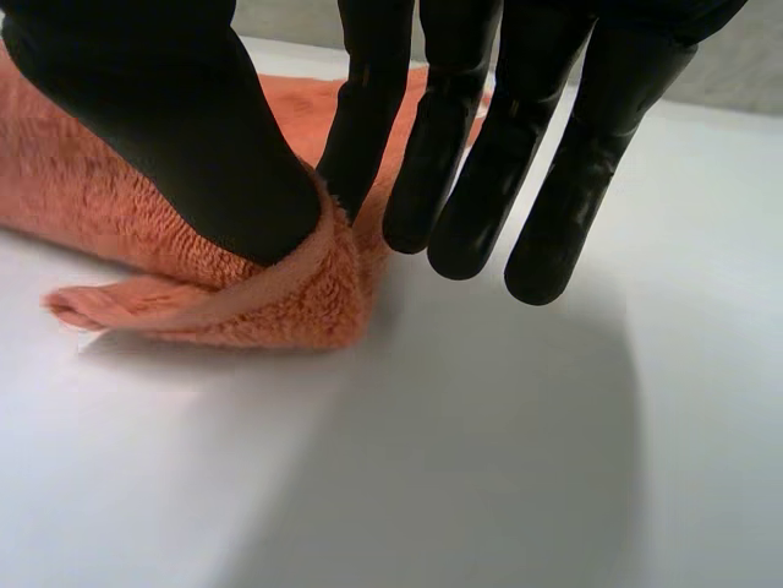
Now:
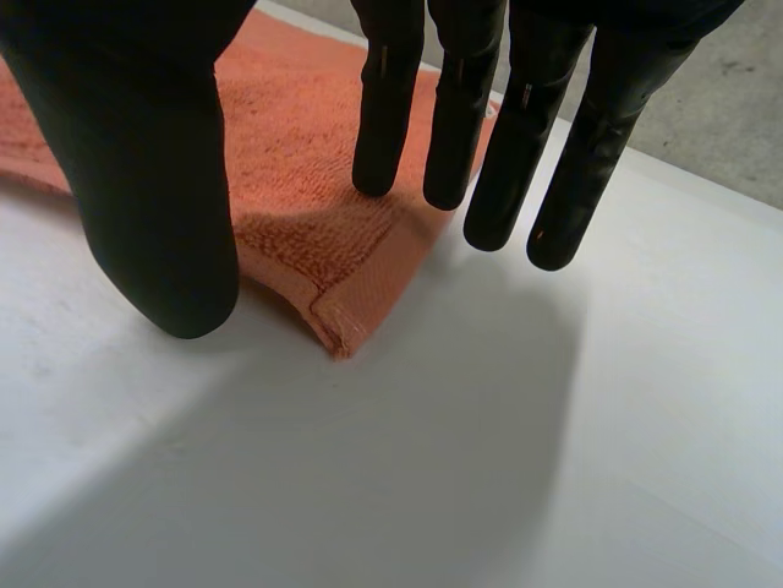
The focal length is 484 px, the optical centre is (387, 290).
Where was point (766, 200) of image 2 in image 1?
[725, 106]
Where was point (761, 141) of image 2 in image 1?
[709, 57]
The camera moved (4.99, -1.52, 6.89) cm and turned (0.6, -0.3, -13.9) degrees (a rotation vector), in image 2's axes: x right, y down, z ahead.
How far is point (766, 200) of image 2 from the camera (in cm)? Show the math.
Same point in image 1: (725, 106)
Lens distortion: small
Without the rotation = (725, 106) rotated by (-0.6, 0.3, 13.9) degrees = (762, 198)
Parallax in x = 762 - 766 = -4 px, too small to triangulate
Depth ~ 52.0 cm
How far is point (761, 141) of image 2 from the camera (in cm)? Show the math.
Same point in image 1: (709, 57)
Lens distortion: small
Without the rotation = (709, 57) rotated by (-0.6, 0.3, 13.9) degrees = (757, 147)
Parallax in y = 147 - 141 = 6 px, too small to triangulate
Depth ~ 50.2 cm
